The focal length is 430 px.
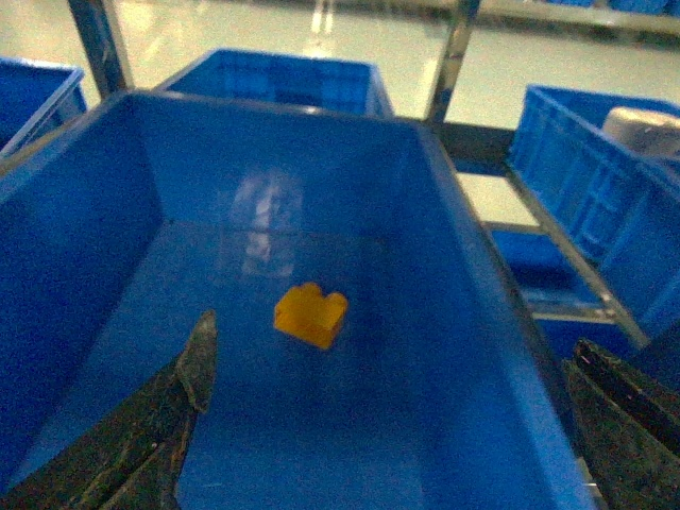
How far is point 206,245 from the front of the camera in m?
0.548

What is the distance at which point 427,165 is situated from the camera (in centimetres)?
42.7

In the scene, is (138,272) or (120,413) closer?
(120,413)

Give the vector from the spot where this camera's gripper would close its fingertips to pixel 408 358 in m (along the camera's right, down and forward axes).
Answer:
(0.050, 0.071, 0.325)

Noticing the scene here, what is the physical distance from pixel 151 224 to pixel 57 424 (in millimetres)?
260

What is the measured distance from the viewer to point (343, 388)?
406mm

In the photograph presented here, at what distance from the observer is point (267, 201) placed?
0.560 meters

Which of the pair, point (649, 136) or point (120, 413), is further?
point (649, 136)

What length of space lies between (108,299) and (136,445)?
0.423 meters

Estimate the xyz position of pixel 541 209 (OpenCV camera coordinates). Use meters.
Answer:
(0.364, -0.103, 0.812)

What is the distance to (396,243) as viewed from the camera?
1.741 feet

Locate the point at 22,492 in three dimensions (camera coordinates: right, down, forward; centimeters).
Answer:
(-4.7, 3.3, 6.1)

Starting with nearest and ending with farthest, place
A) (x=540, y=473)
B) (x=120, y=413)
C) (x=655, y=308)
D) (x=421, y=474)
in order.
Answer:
(x=120, y=413), (x=540, y=473), (x=421, y=474), (x=655, y=308)

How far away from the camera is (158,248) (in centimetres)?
53.2

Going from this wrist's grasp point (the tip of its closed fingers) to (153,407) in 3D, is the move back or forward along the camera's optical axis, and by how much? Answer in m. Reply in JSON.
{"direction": "back", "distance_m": 0.024}

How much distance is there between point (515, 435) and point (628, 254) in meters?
0.468

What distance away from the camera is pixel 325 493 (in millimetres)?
335

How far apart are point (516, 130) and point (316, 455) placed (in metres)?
0.833

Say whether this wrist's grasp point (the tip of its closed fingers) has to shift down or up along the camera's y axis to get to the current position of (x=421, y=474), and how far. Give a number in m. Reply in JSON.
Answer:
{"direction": "down", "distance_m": 0.150}

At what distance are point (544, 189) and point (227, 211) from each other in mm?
582

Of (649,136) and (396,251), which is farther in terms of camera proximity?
(649,136)

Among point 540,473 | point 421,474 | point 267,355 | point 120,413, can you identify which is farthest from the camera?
point 267,355

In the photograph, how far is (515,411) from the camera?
0.215 meters

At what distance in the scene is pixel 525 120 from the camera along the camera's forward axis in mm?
894

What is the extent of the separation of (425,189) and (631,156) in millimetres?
323

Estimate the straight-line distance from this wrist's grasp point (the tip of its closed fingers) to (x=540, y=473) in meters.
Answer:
0.138

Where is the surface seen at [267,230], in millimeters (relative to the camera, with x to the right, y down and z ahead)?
(-111, -46, 583)
